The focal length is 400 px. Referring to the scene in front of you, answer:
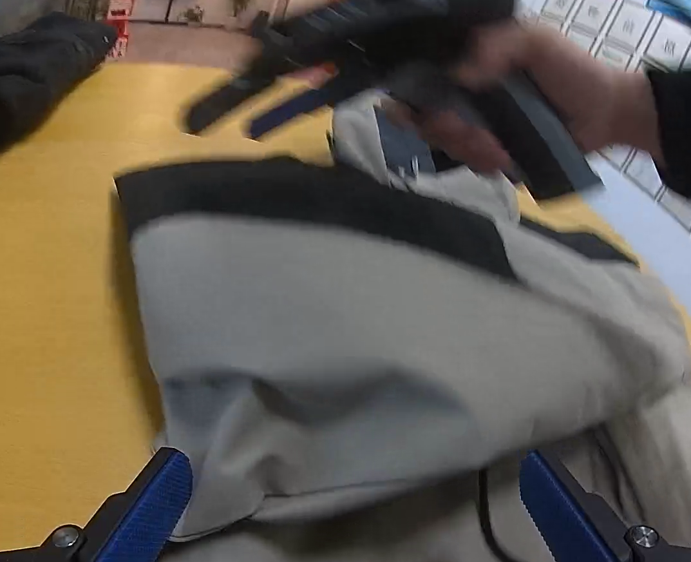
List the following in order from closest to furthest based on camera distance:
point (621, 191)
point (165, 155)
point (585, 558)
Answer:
point (585, 558), point (165, 155), point (621, 191)

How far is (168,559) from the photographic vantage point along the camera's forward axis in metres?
0.109

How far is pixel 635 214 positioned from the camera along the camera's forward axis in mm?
1568

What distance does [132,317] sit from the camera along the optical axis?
19.9cm

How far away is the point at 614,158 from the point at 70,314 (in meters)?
2.239

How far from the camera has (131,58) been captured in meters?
3.295

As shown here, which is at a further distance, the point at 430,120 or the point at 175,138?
the point at 175,138

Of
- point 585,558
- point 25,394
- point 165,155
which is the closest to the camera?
point 585,558

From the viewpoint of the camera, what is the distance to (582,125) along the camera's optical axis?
17.5 centimetres

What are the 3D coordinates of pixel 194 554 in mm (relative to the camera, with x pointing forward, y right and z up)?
(114, -58, -99)

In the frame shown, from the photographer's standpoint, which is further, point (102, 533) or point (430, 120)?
point (430, 120)

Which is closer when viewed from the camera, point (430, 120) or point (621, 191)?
point (430, 120)

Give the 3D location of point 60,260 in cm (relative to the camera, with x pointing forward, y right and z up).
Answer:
(21.1, -18.6, 2.1)

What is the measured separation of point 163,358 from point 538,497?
0.444 ft

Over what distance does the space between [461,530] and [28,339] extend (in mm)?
247

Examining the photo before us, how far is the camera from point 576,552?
6.4cm

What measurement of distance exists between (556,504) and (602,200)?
2151 millimetres

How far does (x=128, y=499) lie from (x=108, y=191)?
0.938ft

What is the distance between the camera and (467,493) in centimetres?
17.5

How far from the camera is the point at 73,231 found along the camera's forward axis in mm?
235

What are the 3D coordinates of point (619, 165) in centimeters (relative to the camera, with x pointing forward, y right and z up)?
(163.0, 138.6, 65.3)

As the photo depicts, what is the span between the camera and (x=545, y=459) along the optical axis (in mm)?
93

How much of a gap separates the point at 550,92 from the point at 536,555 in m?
0.242
